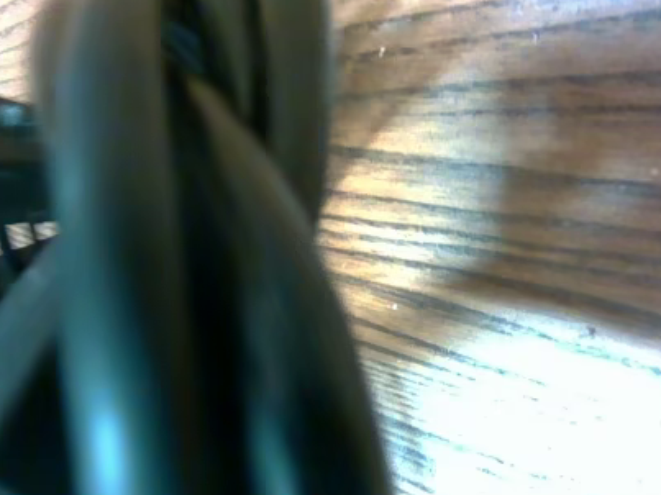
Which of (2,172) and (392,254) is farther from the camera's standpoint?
(392,254)

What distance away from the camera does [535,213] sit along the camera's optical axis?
0.10m

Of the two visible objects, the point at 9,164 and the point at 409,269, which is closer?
the point at 9,164

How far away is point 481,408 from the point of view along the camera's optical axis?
12.1 cm

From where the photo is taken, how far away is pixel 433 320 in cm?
12.2

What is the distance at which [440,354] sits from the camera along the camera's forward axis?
123mm

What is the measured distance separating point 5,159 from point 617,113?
0.10 metres

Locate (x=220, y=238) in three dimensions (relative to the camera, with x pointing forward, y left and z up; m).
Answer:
(0.064, 0.013, 0.001)

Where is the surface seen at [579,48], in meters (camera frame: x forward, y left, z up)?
(0.095, -0.041, 0.033)

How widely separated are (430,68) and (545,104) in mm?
23

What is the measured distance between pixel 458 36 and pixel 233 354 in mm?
77

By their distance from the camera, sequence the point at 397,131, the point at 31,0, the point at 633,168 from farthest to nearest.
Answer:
the point at 31,0 > the point at 397,131 > the point at 633,168

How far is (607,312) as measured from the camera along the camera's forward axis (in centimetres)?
10.3

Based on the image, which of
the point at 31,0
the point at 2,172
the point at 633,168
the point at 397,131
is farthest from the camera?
the point at 31,0

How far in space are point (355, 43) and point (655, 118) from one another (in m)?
0.06

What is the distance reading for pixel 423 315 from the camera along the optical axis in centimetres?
12.3

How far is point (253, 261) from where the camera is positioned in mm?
63

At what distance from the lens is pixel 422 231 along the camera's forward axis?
0.389 feet

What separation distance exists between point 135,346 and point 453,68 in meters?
0.08

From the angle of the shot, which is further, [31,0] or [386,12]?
[31,0]

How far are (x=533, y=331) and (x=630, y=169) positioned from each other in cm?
3.5

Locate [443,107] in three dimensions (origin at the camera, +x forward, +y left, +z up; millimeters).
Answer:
(110, -22, 28)

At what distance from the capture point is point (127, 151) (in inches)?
2.45
